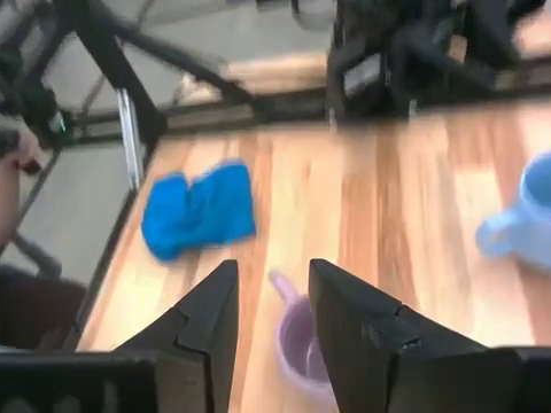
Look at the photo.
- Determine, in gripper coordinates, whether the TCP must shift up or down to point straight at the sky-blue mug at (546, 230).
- down
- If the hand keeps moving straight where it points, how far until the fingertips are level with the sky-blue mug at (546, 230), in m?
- 0.189 metres
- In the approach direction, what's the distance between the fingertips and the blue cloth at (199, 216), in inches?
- 14.6 inches
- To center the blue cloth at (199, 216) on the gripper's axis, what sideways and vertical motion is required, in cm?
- left by 6.4 centimetres, down by 13.2 centimetres
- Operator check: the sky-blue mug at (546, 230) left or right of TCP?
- right
